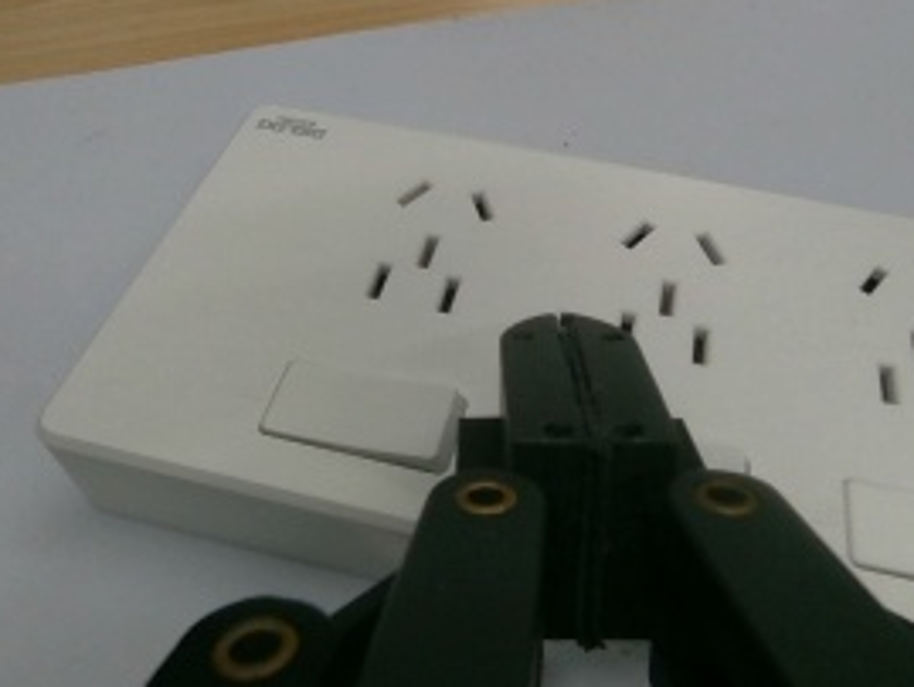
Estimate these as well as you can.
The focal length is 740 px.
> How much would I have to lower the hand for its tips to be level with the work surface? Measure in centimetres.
2.9 centimetres
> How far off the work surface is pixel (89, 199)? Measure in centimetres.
0.0 centimetres
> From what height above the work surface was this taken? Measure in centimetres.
12.5 centimetres
